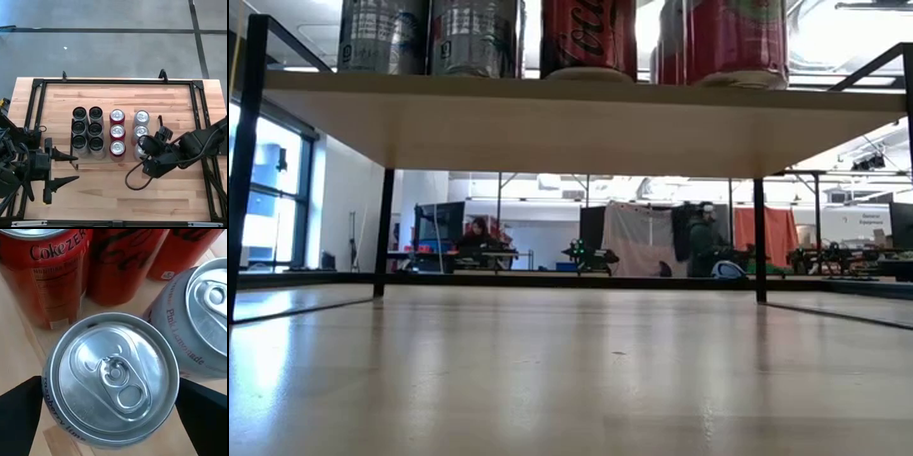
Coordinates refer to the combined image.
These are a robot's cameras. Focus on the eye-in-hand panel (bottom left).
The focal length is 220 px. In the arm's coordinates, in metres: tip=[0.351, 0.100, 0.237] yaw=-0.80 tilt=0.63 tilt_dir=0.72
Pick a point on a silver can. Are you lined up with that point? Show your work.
Silver can: at (110, 379)
Spot straight below the gripper: (114, 384)
Error right in the image ~ -0.004 m
Error up in the image ~ 0.000 m
Image right, in the arm's axes = (cos(yaw), sin(yaw)) = (cos(-0.80), sin(-0.80)) = (0.697, -0.717)
Image up, in the arm's axes = (-sin(yaw), cos(yaw)) = (0.717, 0.697)
Move = error right * image right + error up * image up = -0.004 * (0.697, -0.717) + 0.000 * (0.717, 0.697) = (-0.003, 0.003) m
Goal = tip + move = (0.351, 0.100) + (-0.003, 0.003) = (0.348, 0.103) m
Length of the move = sqrt((-0.003)**2 + 0.003**2) = 0.004 m
Lined up (within 0.02 m)? 0.004 < 0.02, so yes
